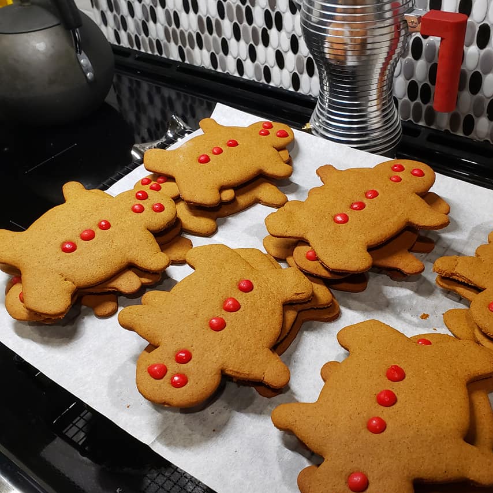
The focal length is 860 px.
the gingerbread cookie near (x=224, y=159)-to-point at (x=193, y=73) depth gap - 23 centimetres
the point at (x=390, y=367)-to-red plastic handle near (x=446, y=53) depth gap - 12 centimetres
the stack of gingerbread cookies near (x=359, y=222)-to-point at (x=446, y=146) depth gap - 13 centimetres
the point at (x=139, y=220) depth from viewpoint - 65 centimetres
